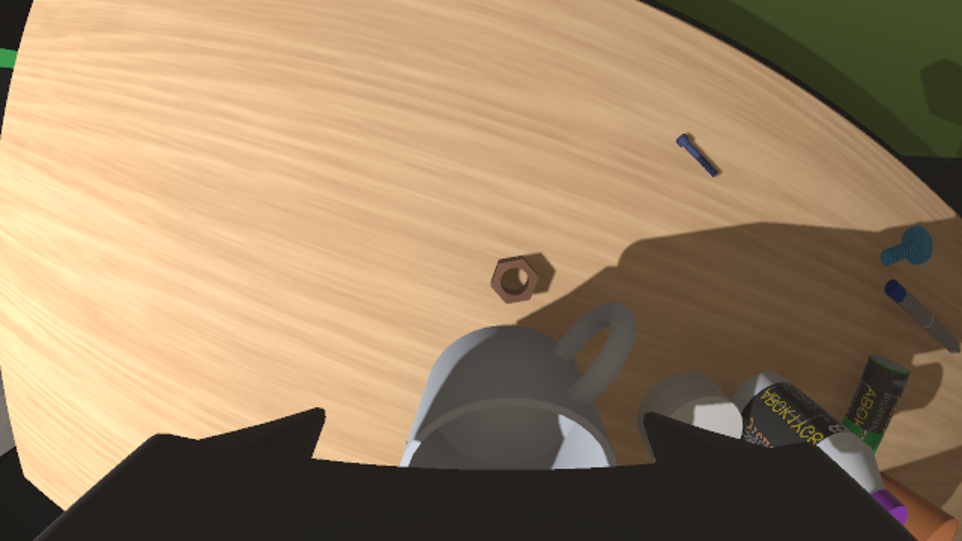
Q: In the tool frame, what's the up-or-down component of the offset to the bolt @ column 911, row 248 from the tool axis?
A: 53 mm up
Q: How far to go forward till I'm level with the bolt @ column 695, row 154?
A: 73 mm
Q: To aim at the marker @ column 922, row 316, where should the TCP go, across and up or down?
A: 292 mm right, 8 mm up
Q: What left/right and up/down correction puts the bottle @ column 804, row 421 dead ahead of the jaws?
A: 152 mm right, 27 mm down
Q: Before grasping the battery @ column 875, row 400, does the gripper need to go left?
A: no
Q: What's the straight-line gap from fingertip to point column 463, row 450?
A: 100 mm
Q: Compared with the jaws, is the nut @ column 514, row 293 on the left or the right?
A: right
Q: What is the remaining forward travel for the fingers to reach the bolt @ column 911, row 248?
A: 59 mm
